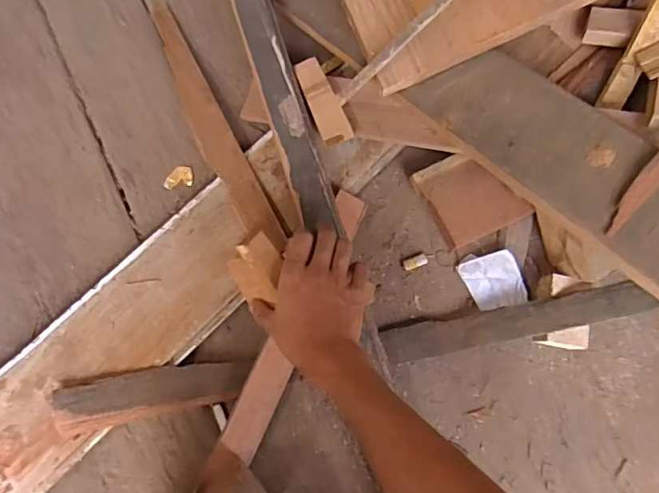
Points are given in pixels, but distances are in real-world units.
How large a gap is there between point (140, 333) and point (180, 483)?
16.6 cm

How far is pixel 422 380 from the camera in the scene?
0.574m

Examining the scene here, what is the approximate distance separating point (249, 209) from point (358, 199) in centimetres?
12.9

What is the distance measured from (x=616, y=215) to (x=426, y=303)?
0.686ft

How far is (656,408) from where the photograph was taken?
59.2 cm

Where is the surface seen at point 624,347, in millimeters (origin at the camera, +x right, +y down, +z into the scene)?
(331, 114, 599)

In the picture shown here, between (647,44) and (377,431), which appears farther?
(647,44)

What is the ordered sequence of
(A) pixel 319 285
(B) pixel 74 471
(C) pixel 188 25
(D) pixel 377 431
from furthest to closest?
(C) pixel 188 25, (B) pixel 74 471, (A) pixel 319 285, (D) pixel 377 431

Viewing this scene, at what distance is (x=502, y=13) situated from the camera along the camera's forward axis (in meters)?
0.531

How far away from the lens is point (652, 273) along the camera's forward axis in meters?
0.458

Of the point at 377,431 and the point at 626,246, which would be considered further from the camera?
the point at 626,246

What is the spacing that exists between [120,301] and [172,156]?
19.0 cm

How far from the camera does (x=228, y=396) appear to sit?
1.802ft

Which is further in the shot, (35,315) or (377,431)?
(35,315)

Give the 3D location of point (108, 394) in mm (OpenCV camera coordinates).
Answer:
(-234, 157, 520)

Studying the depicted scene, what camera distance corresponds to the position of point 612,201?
0.486 metres

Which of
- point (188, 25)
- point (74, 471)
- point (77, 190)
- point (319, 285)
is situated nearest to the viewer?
point (319, 285)

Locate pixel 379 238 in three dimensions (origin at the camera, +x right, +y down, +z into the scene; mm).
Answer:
(59, -9, 607)

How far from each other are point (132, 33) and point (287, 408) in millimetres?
515

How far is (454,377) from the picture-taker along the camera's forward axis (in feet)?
1.892

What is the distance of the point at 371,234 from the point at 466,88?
190 mm

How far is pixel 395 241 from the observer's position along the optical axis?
0.609 metres

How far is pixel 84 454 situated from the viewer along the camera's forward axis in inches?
20.53
